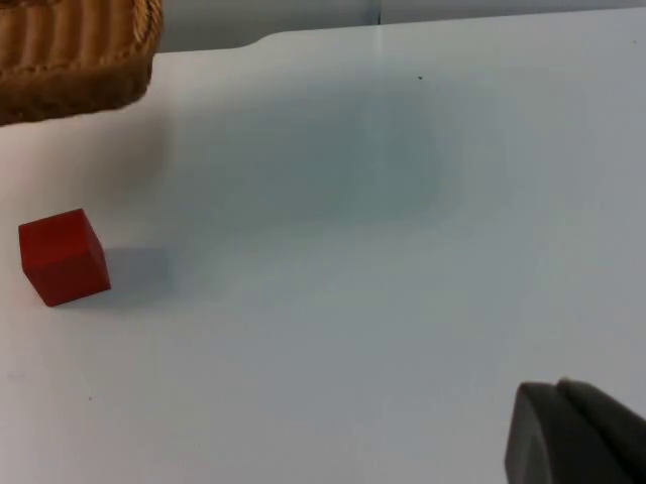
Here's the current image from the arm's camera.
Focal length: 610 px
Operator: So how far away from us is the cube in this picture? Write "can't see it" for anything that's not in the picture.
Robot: 45.8 cm
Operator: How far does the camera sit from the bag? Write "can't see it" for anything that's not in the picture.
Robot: can't see it
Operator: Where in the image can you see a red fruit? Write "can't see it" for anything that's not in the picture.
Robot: can't see it
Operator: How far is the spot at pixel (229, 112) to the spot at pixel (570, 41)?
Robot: 39.2 cm
